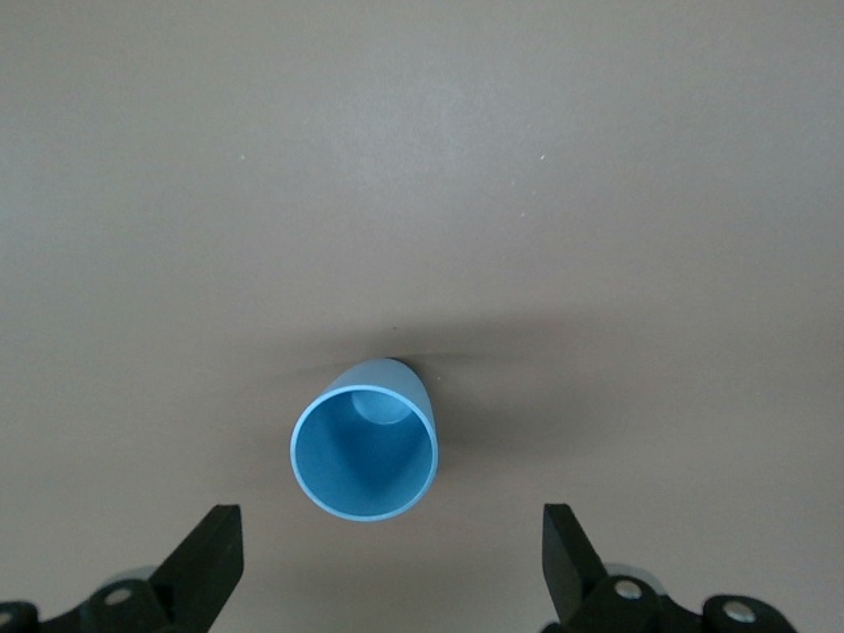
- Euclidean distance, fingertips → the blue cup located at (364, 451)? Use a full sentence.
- Distance from the claw tips to the blue cup located at (364, 451) is estimated at 17 centimetres.
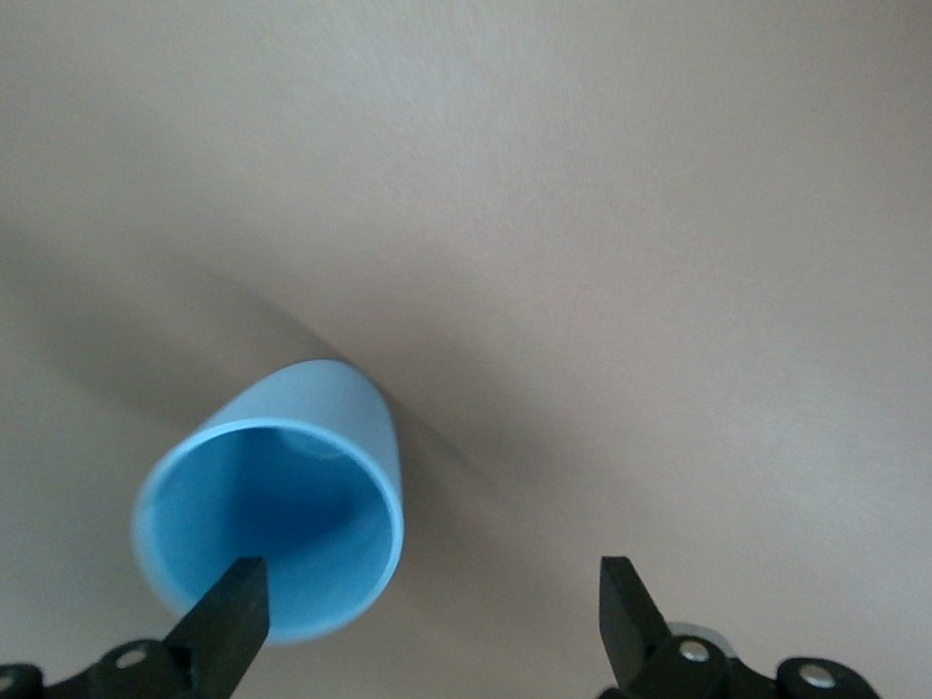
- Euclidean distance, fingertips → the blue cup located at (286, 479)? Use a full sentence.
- Distance from the claw tips to the blue cup located at (286, 479) is estimated at 12 centimetres.
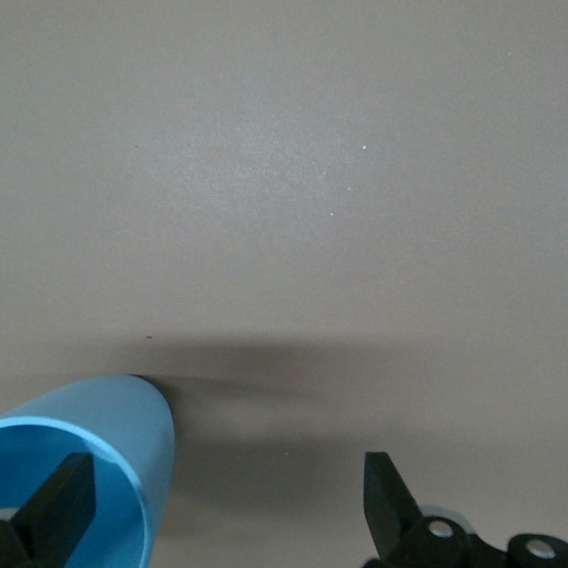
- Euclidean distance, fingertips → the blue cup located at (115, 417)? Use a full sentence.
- Distance from the claw tips to the blue cup located at (115, 417) is estimated at 5 centimetres.
